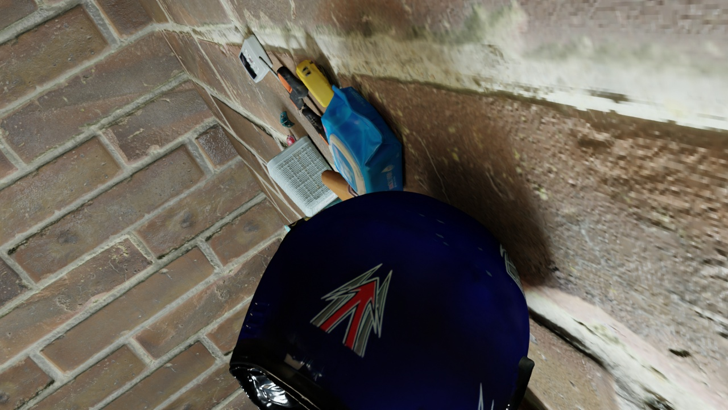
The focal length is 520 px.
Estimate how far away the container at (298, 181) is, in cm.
93.9
